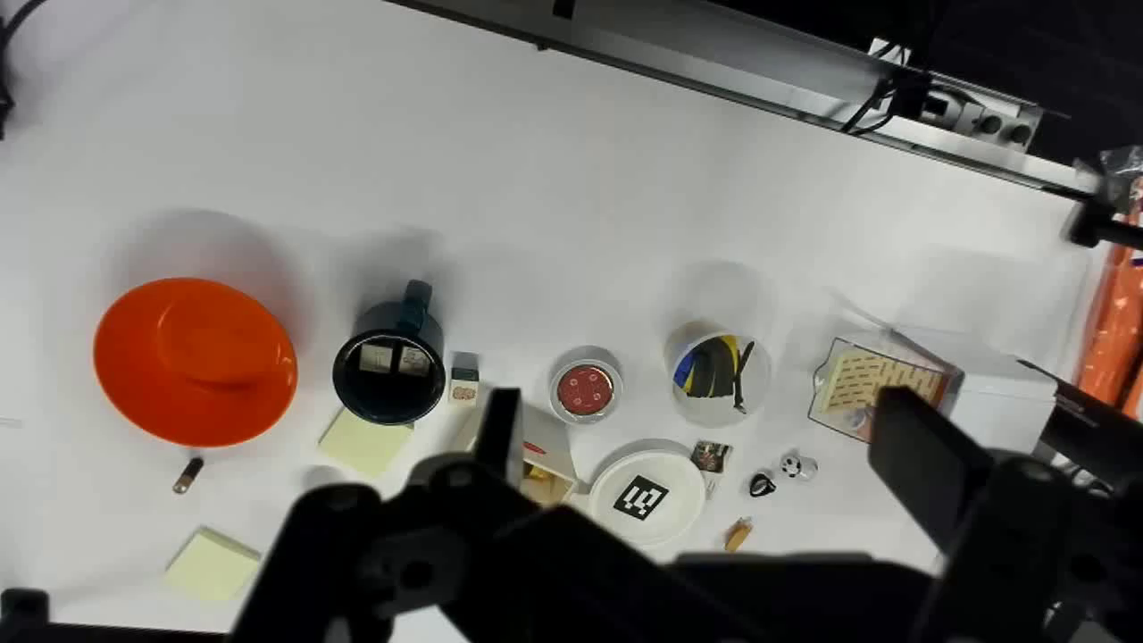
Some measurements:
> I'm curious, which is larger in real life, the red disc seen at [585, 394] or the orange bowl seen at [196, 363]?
orange bowl
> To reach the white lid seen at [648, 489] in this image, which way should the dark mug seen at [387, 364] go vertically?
down
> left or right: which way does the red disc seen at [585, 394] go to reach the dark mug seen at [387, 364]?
left
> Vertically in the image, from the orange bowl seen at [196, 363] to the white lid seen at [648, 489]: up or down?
down
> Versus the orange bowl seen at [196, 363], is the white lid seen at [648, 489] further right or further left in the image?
right
